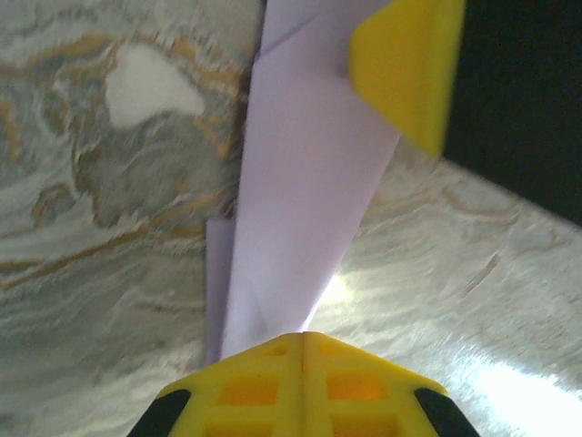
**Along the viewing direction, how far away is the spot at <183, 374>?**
10.2 centimetres or so.

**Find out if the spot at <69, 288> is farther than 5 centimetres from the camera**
yes

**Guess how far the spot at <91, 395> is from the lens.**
9.2 centimetres from the camera.

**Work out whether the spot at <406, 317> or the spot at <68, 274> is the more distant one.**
I think the spot at <406, 317>.

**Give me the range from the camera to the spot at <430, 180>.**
13.0 centimetres from the camera.

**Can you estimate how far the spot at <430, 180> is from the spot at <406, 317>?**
Around 5.4 centimetres, point to point.

